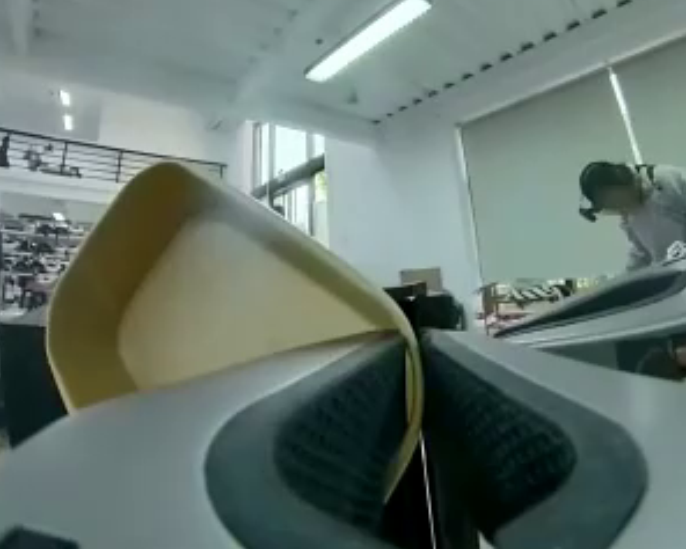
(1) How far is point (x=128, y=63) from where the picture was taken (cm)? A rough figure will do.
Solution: 311
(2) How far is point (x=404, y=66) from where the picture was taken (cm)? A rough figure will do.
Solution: 362
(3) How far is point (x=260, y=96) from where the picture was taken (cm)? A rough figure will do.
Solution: 406
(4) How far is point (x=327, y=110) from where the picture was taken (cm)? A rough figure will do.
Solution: 464
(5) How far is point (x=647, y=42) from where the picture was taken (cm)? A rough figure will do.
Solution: 217
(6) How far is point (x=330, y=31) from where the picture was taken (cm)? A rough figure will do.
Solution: 290
